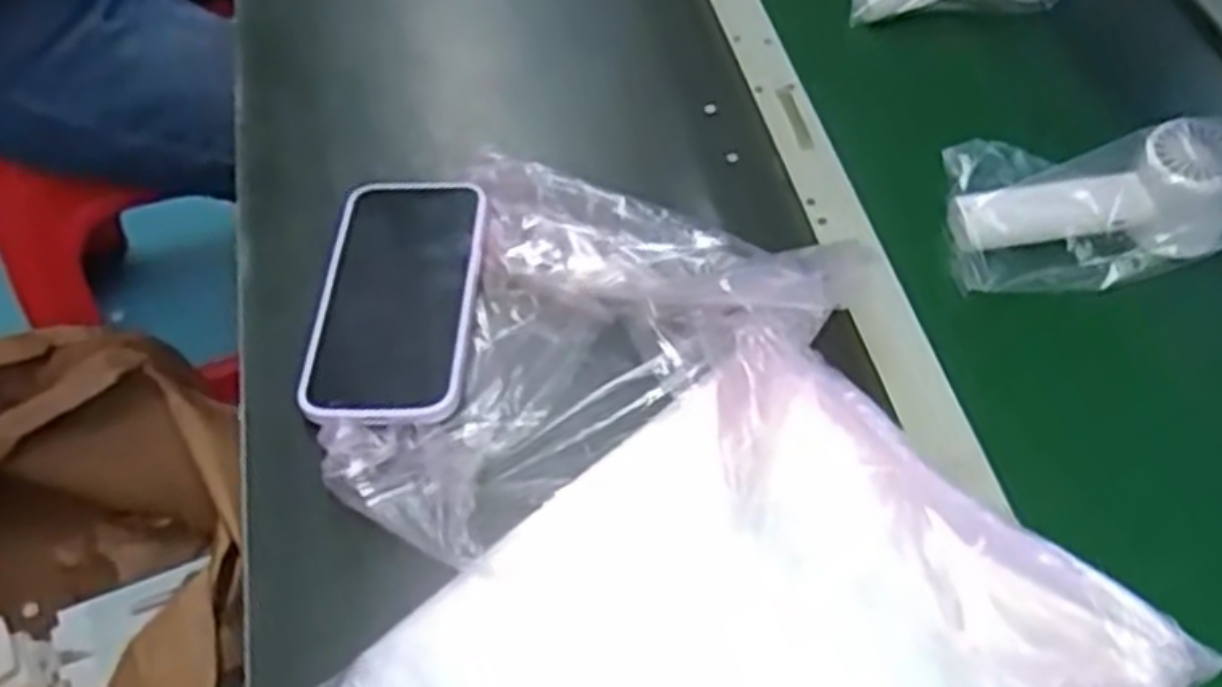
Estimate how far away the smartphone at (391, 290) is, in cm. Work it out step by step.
Edges: (406, 183), (377, 426)
True size parallel to the image plane ≈ 12.5 cm
Size in pixels = √((406 - 377)² + (426 - 183)²) = 245 px
Focal length ≈ 1060 px
Distance = focal length × true size / size in pixels = 1060 × 12.5 / 245 = 54.1 cm
